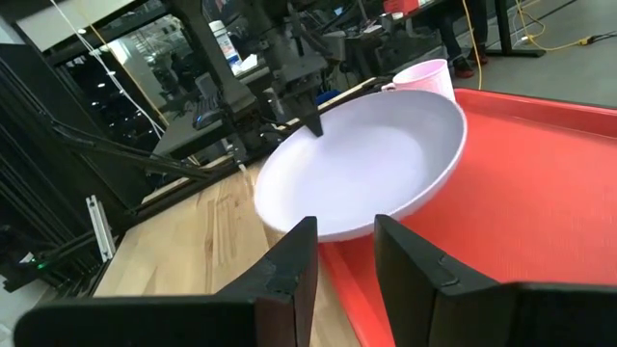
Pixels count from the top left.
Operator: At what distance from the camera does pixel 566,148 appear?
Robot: about 34.9 centimeters
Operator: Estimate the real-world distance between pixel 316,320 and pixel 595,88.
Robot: about 244.6 centimeters
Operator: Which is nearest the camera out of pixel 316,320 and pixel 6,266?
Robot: pixel 316,320
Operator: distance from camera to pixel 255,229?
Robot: about 49.0 centimeters
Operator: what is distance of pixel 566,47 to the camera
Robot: about 252.3 centimeters
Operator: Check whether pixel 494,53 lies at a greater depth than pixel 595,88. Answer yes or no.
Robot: yes
